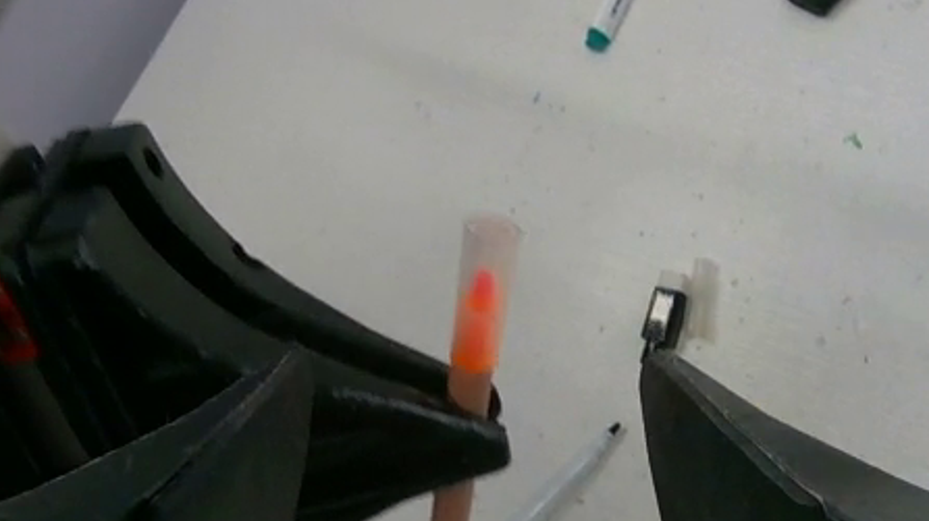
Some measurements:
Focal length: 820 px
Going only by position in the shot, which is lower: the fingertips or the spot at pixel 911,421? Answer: In the shot, the spot at pixel 911,421 appears lower than the fingertips.
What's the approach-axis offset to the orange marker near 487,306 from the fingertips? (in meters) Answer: Still 0.029 m.
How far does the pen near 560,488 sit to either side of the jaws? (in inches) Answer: Should be 1.3 in right.
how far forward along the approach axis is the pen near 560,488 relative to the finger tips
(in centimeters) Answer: 5.6 cm.
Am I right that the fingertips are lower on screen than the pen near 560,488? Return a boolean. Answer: False.
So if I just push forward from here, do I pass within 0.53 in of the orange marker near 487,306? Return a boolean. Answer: false
